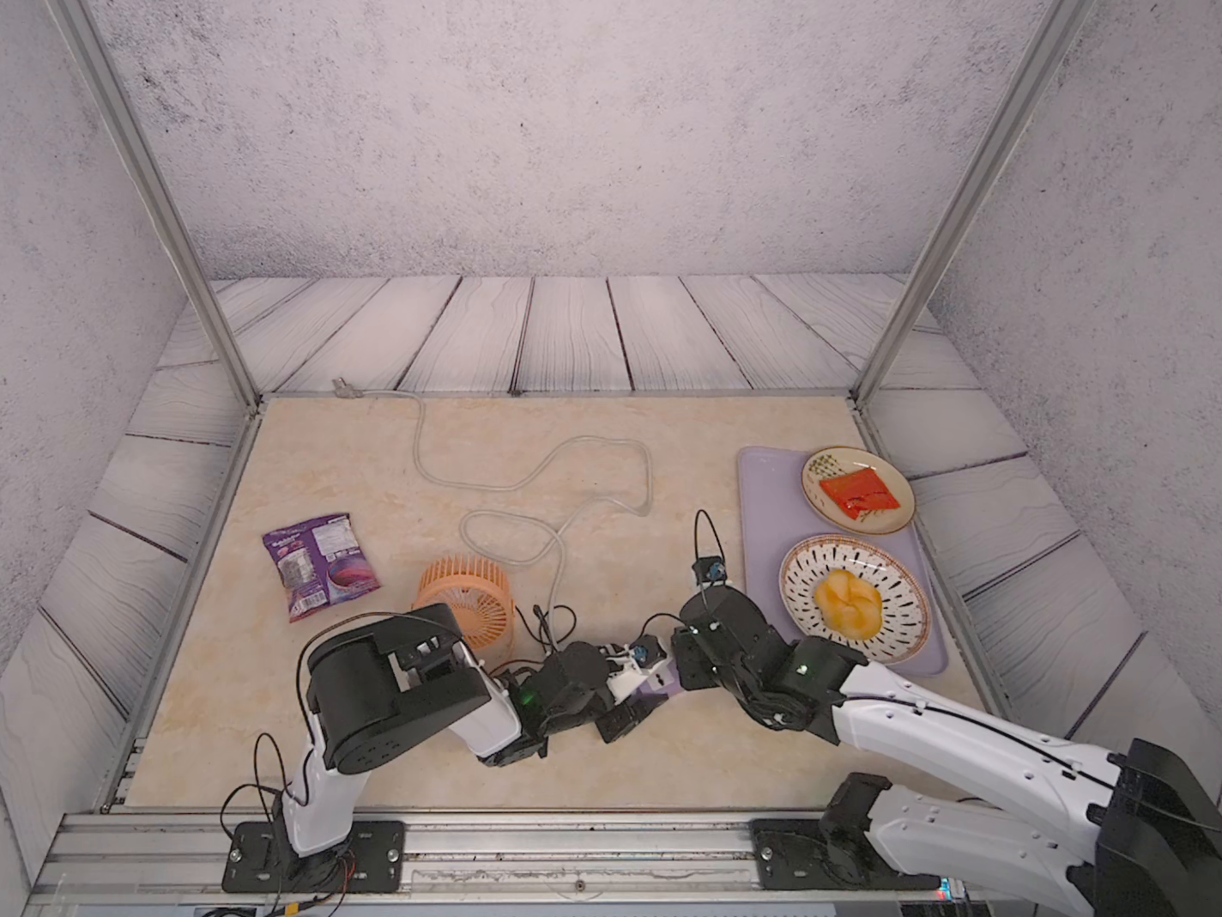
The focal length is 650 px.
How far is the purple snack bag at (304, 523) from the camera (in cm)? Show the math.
Opposite edges: (262, 534), (347, 512)
Actual span ≈ 13.4 cm
Span in pixels = √((347 - 262)² + (534 - 512)²) = 88 px
Distance from the camera = focal length × actual span / span in pixels = 650 × 13.4 / 88 = 99.0 cm
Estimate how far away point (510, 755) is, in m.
0.69
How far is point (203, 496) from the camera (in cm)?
111.6
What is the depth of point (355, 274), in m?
1.08
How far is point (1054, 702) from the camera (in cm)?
83.6
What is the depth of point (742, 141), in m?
0.91
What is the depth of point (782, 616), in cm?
91.3
